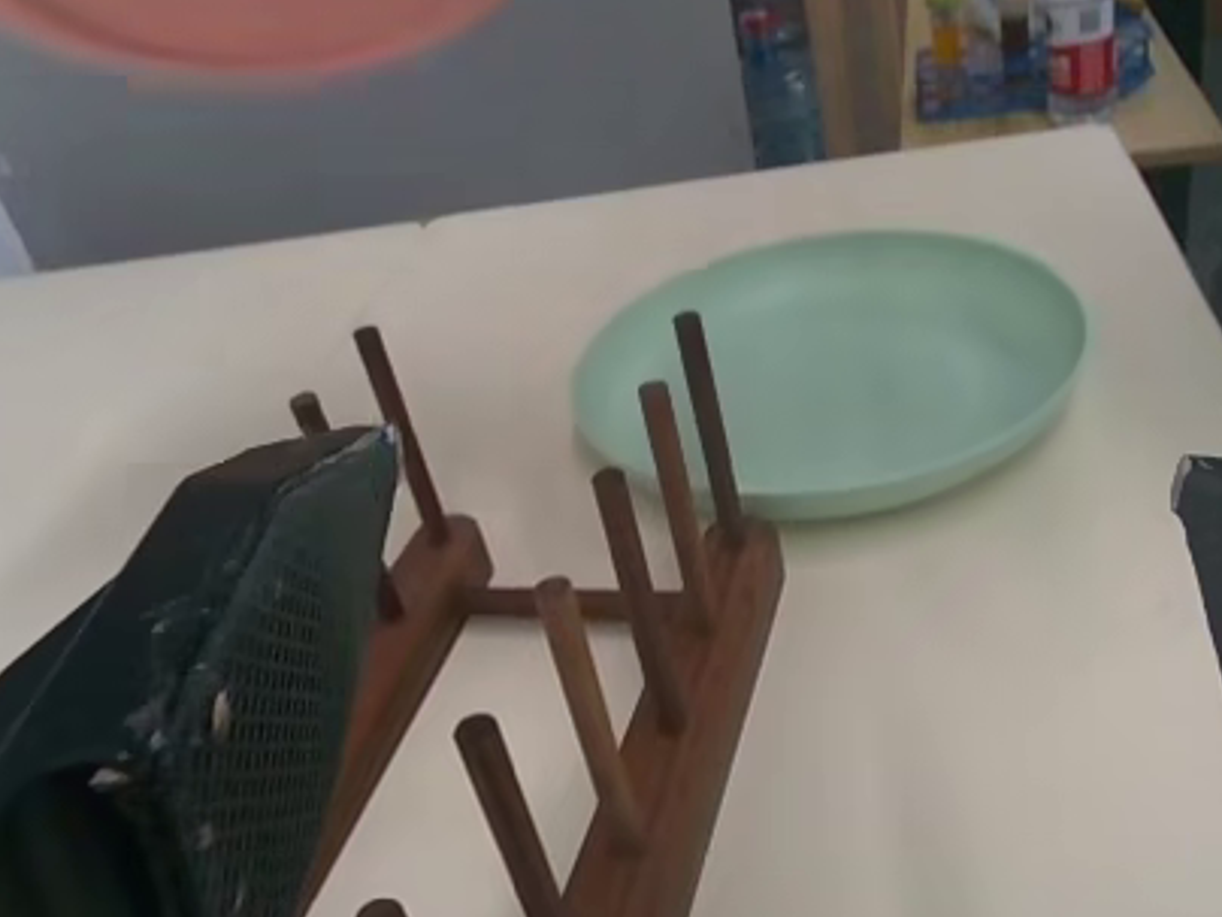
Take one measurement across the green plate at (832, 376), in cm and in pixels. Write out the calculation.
True span: about 18.1 cm
Edges: (577, 409), (1084, 345)
Span in pixels = sqrt((1084 - 577)^2 + (409 - 345)^2) = 511 px
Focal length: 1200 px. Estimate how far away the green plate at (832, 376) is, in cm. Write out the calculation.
Depth = focal length * true span / span in pixels = 1200 * 18.1 / 511 = 42.5 cm
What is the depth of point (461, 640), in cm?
36.8
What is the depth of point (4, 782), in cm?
5.9
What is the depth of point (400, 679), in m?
0.339
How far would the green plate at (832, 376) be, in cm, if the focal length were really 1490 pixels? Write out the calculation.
Depth = focal length * true span / span in pixels = 1490 * 18.1 / 511 = 52.8 cm
